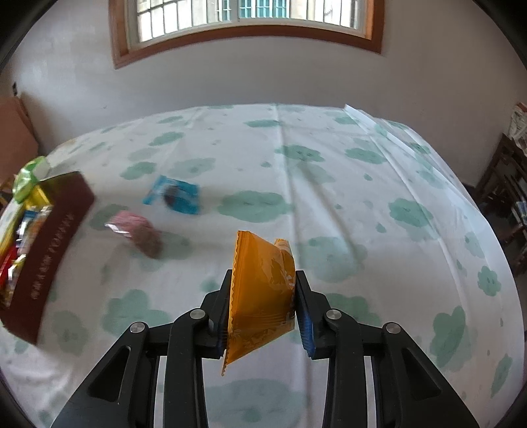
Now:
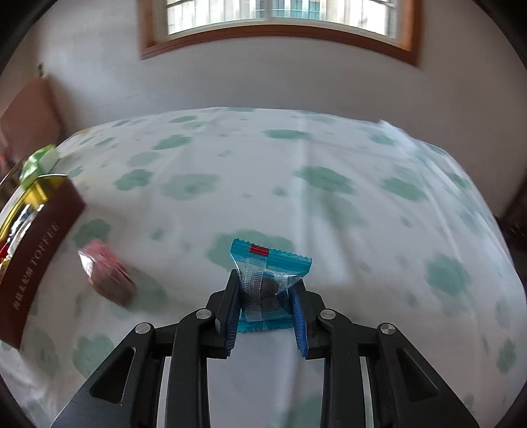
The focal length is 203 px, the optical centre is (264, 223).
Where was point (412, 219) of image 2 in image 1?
[373, 175]
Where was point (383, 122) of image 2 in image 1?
[346, 106]
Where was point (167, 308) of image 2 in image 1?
[193, 251]
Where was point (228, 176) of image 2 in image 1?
[222, 158]
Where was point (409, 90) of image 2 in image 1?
[374, 75]
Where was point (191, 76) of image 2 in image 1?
[164, 81]
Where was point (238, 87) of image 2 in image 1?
[211, 87]
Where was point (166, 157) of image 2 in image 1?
[164, 150]
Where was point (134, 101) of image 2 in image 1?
[110, 110]
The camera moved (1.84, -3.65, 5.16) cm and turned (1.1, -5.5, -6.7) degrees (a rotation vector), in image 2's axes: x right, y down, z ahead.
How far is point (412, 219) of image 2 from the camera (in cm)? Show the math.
Match in image 1: (373, 175)
Lens distortion: too large to triangulate
Depth ≈ 17.3 cm
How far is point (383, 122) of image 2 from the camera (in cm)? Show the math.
Match in image 1: (346, 106)
Lens distortion: too large to triangulate
Depth ≈ 33.7 cm
